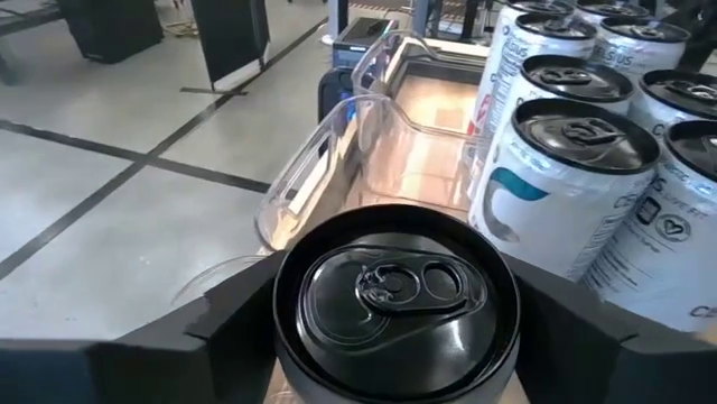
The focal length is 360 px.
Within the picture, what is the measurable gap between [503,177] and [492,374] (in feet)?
0.312

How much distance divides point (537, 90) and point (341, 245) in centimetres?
12.5

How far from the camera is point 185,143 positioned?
196.7 centimetres

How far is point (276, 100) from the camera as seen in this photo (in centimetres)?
236.2

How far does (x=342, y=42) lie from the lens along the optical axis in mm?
1580

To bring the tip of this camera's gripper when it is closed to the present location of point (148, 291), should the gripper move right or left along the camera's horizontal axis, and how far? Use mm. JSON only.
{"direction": "left", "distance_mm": 756}

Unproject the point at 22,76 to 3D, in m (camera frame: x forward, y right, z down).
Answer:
(2.453, -2.305, -0.876)

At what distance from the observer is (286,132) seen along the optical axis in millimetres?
2076

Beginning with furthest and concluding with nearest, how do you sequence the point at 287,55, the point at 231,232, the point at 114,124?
1. the point at 287,55
2. the point at 114,124
3. the point at 231,232

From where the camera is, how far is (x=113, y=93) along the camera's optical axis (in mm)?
2345

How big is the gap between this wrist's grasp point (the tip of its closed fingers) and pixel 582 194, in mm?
77

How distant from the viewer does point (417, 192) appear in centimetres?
35.1

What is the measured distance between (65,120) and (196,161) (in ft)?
3.092

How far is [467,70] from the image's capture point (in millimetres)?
554

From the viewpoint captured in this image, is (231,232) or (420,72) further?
(231,232)

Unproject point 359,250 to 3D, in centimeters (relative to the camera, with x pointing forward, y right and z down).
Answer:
(9.5, 0.0, 1.2)

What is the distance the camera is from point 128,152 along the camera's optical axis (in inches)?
74.22

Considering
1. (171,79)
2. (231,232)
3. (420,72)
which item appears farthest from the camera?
(171,79)

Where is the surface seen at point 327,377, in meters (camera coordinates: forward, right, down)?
(0.076, -0.007, 0.036)

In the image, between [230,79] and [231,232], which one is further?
[230,79]

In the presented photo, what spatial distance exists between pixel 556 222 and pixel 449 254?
0.226 feet

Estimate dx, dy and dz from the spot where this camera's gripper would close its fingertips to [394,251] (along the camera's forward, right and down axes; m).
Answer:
(-0.014, -0.001, -0.007)

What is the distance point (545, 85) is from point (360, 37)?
1645mm

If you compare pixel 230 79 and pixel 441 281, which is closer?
pixel 441 281

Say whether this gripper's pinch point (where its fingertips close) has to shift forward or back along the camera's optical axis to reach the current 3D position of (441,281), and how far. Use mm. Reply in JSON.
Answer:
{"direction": "back", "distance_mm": 19}

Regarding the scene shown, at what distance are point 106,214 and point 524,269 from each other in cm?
183.5

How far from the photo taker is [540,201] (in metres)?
0.139
